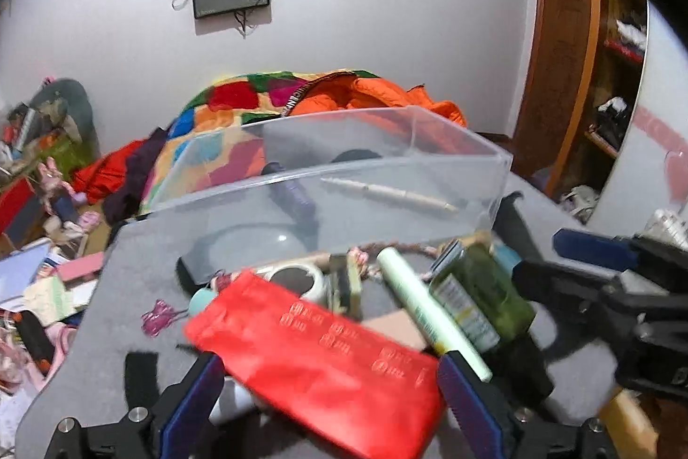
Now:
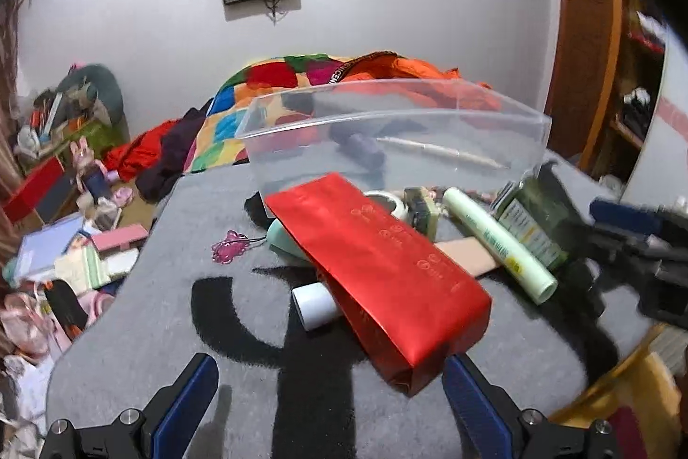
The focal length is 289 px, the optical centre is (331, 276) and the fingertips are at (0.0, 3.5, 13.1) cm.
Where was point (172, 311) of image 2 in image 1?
[109, 384]
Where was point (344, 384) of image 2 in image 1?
out of view
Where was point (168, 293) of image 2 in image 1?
[105, 363]
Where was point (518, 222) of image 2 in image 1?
[454, 300]
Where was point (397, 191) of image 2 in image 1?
[321, 257]
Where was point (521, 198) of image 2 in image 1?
[459, 272]
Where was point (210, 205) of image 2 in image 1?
[148, 261]
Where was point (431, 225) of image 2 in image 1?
[352, 304]
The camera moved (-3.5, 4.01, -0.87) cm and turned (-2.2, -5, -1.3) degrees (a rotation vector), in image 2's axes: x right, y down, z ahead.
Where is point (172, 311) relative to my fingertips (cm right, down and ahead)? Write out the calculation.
In image 1: (109, 384)
Lens distortion: too large to triangulate
Estimated depth ≈ 16.0 cm
Right of the camera ≈ -10.0 cm
Down from the camera ≈ 2.2 cm
Offset = (right, down, depth) − fingertips = (-10.0, 2.2, 16.0) − (0.0, 3.5, 13.1) = (-10.0, -1.3, 2.9) cm
If I closed now, would that point be between the fingertips? no
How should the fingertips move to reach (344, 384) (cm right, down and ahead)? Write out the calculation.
In image 1: out of view, so can't triangulate
Estimated depth ≈ 11.7 cm
Right of the camera ≈ 0.6 cm
Down from the camera ≈ 4.6 cm
Offset = (right, down, depth) − fingertips = (0.6, 4.6, 11.7) − (0.0, 3.5, 13.1) = (0.6, 1.1, -1.4) cm
If I closed now, would that point be between the fingertips? yes
